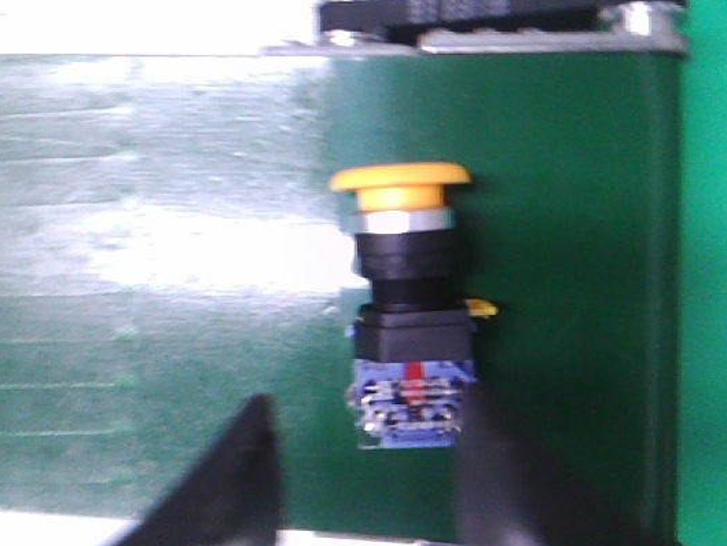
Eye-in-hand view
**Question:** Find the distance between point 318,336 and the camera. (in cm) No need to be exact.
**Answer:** Roughly 21 cm.

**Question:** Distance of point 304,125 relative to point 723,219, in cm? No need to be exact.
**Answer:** Roughly 17 cm.

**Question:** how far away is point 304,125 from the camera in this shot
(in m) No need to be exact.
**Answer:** Roughly 0.21 m.

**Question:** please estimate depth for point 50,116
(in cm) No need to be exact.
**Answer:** Roughly 21 cm.

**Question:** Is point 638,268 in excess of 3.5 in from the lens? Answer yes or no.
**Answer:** Yes.

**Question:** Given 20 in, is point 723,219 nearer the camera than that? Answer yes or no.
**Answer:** Yes.

